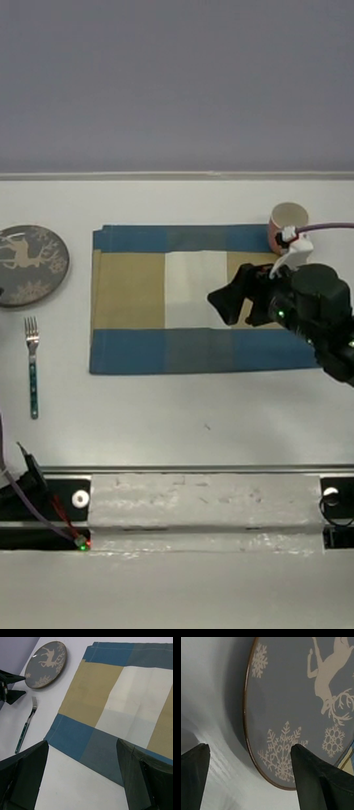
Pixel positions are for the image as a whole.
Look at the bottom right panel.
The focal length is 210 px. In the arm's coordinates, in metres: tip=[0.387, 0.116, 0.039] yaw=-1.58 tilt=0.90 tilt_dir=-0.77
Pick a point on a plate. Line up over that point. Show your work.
Plate: pixel (314, 674)
Going straight down, the gripper lands at: (229, 737)
Offset right in the picture ≈ 0.103 m
Offset up in the picture ≈ 0.046 m
Picture right, in the arm's axes = (cos(yaw), sin(yaw)) = (cos(-1.58), sin(-1.58)) = (-0.009, -1.000)
Picture up, in the arm's axes = (-sin(yaw), cos(yaw)) = (1.000, -0.009)
Move = offset right × picture right + offset up × picture up = 0.103 × (-0.009, -1.000) + 0.046 × (1.000, -0.009) = (0.045, -0.103) m
New position = tip + move = (0.387, 0.116) + (0.045, -0.103) = (0.432, 0.013) m
Length of the move = √(0.045² + (-0.103)²) = 0.112 m
Lined up to begin with (within 0.02 m)? 0.112 ≥ 0.02, so no
